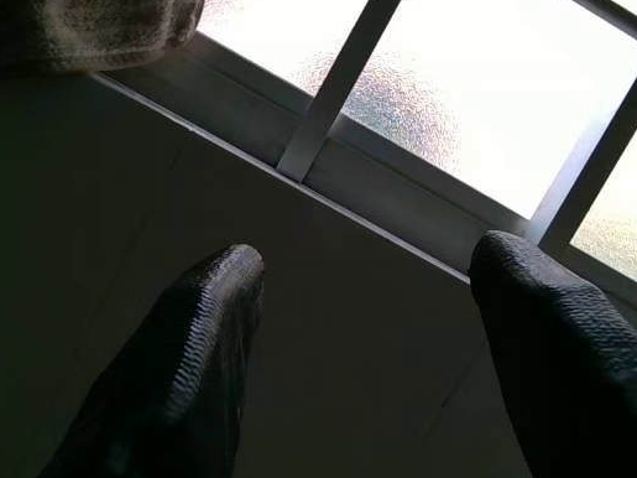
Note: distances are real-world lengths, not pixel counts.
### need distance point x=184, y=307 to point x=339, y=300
Estimated: 21.0 centimeters.

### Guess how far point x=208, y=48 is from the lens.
Point x=208, y=48 sits about 34.0 centimeters away.

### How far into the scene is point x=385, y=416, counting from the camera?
Point x=385, y=416 sits about 28.6 centimeters away.

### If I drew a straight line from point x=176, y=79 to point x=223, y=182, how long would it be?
Roughly 11.4 centimeters.

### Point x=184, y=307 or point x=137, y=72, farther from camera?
Point x=137, y=72 is deeper.

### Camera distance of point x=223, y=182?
26.9 centimeters or so.

